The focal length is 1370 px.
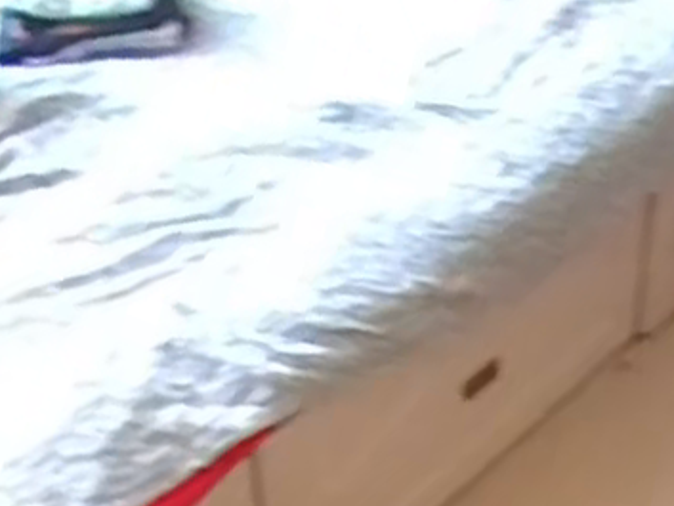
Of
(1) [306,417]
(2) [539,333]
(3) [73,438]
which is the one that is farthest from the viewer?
(2) [539,333]

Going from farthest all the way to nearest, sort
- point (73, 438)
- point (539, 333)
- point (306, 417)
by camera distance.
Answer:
point (539, 333), point (306, 417), point (73, 438)

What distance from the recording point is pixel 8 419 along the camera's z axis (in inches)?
52.98

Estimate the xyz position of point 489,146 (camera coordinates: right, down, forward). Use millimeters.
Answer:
(184, -128, 1662)

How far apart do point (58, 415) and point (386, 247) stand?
0.416 m

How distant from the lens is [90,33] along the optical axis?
1845 millimetres

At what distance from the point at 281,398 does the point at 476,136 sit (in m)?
0.452

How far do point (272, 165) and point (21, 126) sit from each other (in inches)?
12.81

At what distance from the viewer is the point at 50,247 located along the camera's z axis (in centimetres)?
154.1

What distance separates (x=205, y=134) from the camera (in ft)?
5.602

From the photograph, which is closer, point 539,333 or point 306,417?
point 306,417

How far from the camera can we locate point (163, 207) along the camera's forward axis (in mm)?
1615

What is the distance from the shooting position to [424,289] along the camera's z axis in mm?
1510

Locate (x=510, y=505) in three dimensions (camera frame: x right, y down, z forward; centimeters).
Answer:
(21.4, 31.0, 167.3)

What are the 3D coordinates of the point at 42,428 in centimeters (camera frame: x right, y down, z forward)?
(-28.7, 17.1, 132.2)

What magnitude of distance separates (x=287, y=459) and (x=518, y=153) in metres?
0.474

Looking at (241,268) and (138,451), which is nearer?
(138,451)

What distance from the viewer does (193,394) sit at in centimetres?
138.5

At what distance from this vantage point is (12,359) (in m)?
1.422

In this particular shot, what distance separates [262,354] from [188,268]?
164mm

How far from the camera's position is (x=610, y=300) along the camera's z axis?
1.759 metres

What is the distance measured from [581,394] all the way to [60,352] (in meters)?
0.691

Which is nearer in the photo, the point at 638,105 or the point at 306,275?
the point at 306,275
